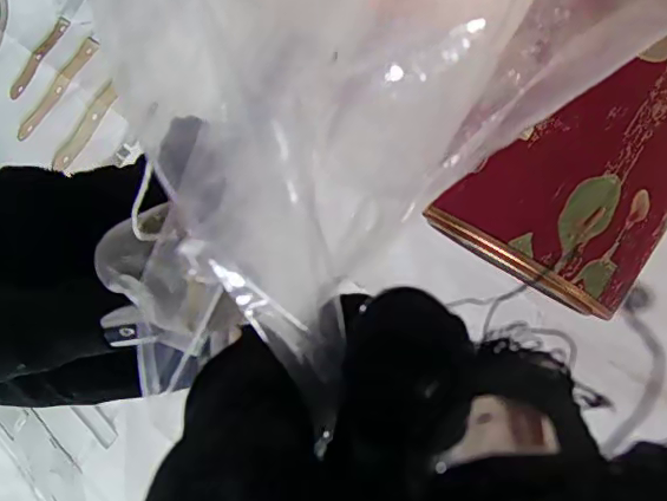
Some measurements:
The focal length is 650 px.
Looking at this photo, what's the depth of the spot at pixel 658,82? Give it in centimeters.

Its depth is about 22.7cm.

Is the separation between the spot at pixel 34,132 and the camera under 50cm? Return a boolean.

false

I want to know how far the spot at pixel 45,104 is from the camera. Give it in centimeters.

Close to 84.4cm.

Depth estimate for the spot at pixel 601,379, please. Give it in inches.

About 17.2in.

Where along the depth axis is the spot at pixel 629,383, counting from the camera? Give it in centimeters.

Estimated at 42.7cm.

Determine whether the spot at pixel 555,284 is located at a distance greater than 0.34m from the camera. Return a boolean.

false

